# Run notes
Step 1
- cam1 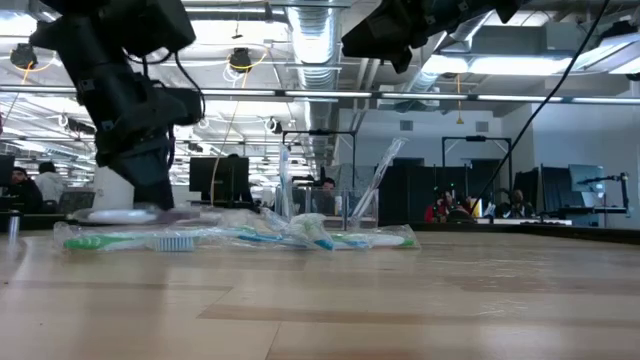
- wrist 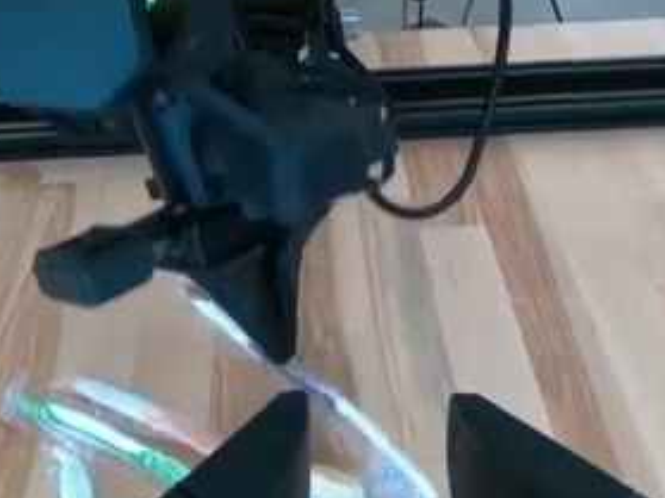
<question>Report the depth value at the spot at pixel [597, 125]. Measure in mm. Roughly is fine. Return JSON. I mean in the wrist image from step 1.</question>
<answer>{"answer_mm": 595}</answer>
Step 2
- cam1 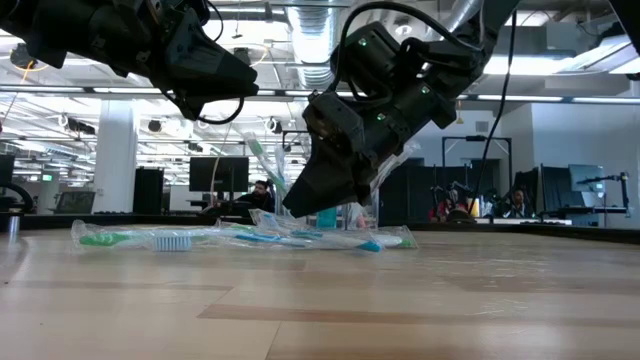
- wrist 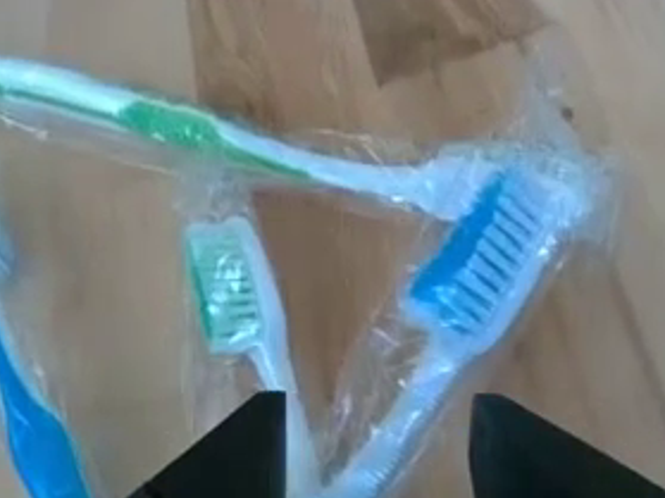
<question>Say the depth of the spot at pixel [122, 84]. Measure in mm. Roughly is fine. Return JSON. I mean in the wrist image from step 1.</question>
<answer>{"answer_mm": 247}</answer>
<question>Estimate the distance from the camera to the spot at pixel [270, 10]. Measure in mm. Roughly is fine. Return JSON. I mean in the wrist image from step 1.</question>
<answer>{"answer_mm": 478}</answer>
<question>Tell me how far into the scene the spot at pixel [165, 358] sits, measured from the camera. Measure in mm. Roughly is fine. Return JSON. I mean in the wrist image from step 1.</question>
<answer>{"answer_mm": 427}</answer>
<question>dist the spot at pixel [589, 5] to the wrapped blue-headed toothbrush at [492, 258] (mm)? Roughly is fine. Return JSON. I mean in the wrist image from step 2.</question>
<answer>{"answer_mm": 66}</answer>
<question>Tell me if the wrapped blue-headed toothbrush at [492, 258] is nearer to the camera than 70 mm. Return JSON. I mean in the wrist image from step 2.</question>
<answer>{"answer": false}</answer>
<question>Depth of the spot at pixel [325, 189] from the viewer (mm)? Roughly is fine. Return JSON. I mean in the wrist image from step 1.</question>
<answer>{"answer_mm": 292}</answer>
